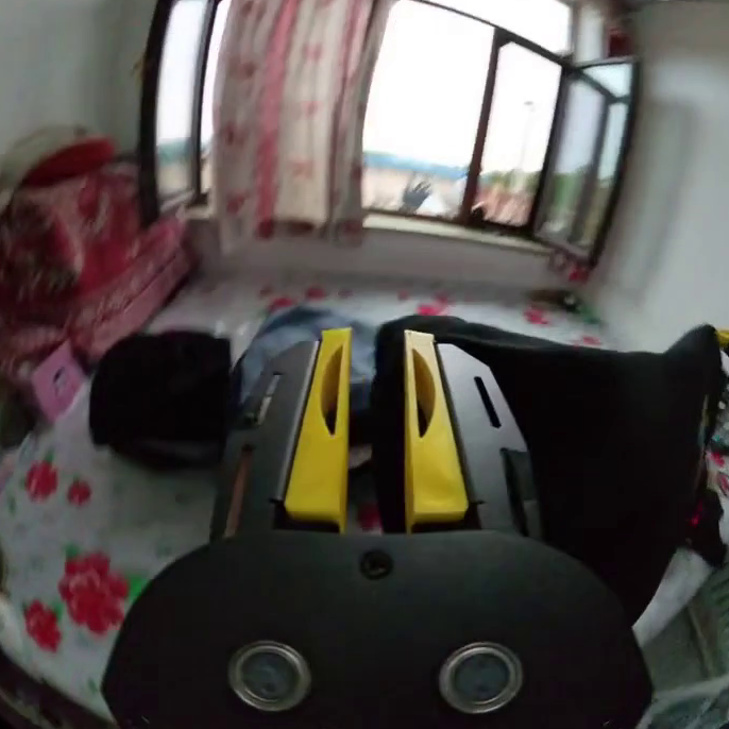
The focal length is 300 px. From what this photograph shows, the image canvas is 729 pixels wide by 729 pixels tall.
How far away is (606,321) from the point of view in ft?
6.15

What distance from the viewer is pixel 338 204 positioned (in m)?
1.62

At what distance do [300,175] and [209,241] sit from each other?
72.5cm

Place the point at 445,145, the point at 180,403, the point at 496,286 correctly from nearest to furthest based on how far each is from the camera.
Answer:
the point at 180,403 → the point at 445,145 → the point at 496,286

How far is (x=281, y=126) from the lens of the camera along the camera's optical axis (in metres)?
1.34

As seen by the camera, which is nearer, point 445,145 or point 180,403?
point 180,403

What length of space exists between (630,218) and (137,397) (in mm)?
2738

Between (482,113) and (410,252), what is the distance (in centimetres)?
112.8

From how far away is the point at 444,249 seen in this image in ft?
6.22

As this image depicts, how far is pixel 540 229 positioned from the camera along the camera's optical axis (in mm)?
1993

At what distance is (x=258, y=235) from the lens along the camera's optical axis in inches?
66.99

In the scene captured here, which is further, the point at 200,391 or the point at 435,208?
the point at 435,208

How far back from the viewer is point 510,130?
5.006ft

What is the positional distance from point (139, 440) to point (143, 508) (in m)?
0.21

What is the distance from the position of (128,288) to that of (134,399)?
2.789 feet

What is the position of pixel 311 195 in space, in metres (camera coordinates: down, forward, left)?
(-1.006, 1.591, 0.330)

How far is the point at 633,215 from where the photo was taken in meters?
1.34

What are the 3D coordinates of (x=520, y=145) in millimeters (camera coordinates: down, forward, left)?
(-1576, 1597, -1125)

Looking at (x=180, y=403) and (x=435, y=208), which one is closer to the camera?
(x=180, y=403)

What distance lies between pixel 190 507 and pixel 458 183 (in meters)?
2.31

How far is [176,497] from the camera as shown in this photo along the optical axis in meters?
0.70

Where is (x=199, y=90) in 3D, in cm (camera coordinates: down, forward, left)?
(-177.9, 127.8, 116.6)

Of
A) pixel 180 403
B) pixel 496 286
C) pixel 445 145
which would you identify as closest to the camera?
pixel 180 403
